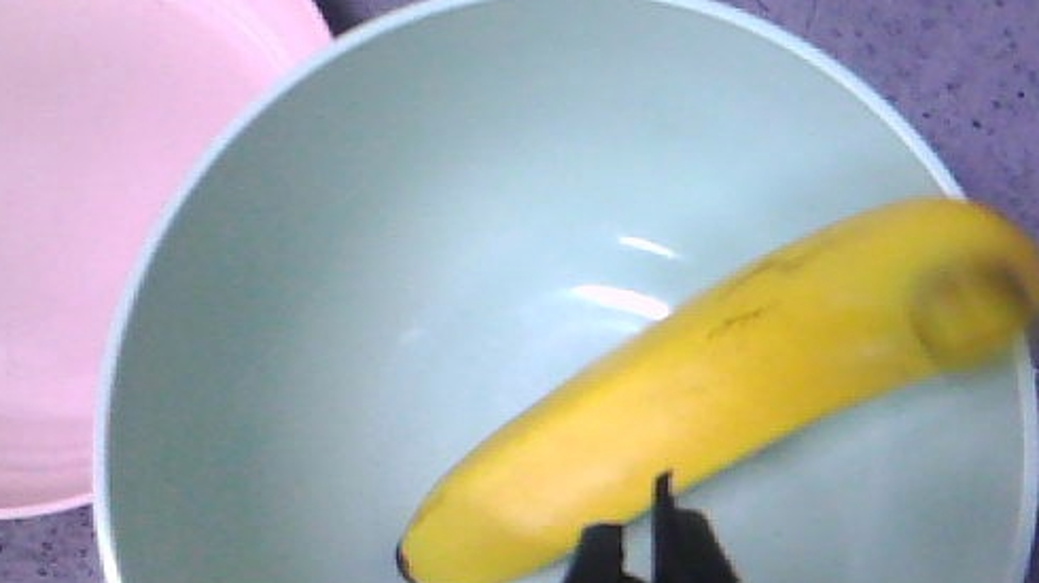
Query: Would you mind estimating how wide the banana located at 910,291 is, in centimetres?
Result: Approx. 3.8 centimetres.
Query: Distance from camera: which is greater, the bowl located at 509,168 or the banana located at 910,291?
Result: The bowl.
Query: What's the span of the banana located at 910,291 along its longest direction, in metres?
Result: Approx. 0.168 metres.
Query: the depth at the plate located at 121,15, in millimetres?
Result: Approx. 340 millimetres.
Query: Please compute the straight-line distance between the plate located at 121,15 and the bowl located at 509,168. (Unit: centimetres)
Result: Approx. 15.2 centimetres.
